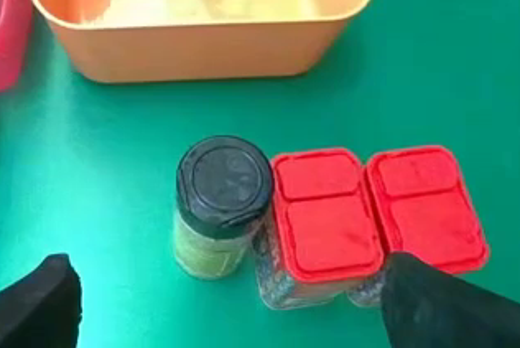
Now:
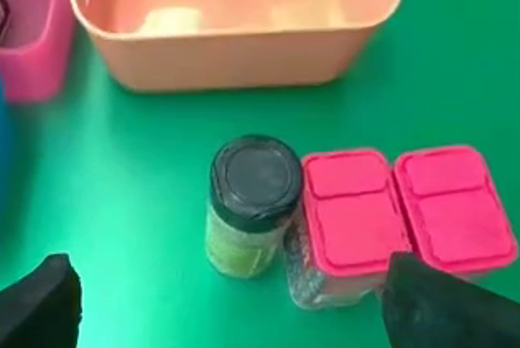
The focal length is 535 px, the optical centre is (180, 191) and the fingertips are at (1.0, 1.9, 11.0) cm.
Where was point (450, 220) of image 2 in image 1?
[421, 223]
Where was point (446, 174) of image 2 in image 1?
[419, 175]
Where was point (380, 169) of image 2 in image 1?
[353, 170]
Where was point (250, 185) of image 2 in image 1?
[217, 190]
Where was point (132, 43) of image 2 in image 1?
[95, 33]
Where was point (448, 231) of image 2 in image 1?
[420, 234]
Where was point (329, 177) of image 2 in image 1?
[300, 178]
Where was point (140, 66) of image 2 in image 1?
[104, 57]
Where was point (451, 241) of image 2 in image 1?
[423, 244]
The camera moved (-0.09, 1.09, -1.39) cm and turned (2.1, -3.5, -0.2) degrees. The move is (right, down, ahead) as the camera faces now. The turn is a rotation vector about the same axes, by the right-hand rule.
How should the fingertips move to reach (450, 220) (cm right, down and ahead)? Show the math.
In image 1: (421, 223)
Lens distortion: small
Without the rotation = (421, 223) rotated by (-2.1, 3.5, 0.2) degrees = (462, 245)
Shift in y = 245 - 220 = 25 px
Pixels from centre = 245 - 191 = 54 px
Depth = (focal length · move down - pixels from centre · move ahead) / shift = (535 · 1.09 - 54 · (-1.39)) / 25 = (583.15 - (-75.06)) / 25 = 658.21 / 25 = 26.3 cm
Right of the camera = (x - centre x) · depth / focal length = (450 - 180) · 26.3 / 535 = 13.3 cm
Down from the camera = (y - centre y) · depth / focal length = (220 - 191) · 26.3 / 535 = 1.4 cm
Offset = (right, down, depth) - fingertips = (13.3, 1.4, 26.3) - (1.0, 1.9, 11.0) = (12.3, -0.5, 15.3) cm
Between the fingers? no
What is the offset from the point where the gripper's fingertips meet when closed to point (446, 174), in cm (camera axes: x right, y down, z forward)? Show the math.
In image 1: (419, 175)
Lens distortion: small
Without the rotation = (419, 175) rotated by (-2.1, 3.5, 0.2) degrees = (459, 195)
Shift in y = 195 - 174 = 21 px
Pixels from centre = 195 - 191 = 4 px
Depth = (focal length · move down - pixels from centre · move ahead) / shift = (535 · 1.09 - 4 · (-1.39)) / 21 = (583.15 - (-5.56)) / 21 = 588.71 / 21 = 28.0 cm
Right of the camera = (x - centre x) · depth / focal length = (446 - 180) · 28.0 / 535 = 13.9 cm
Down from the camera = (y - centre y) · depth / focal length = (174 - 191) · 28.0 / 535 = -0.9 cm
Offset = (right, down, depth) - fingertips = (13.9, -0.9, 28.0) - (1.0, 1.9, 11.0) = (12.9, -2.8, 17.0) cm
Between the fingers? no
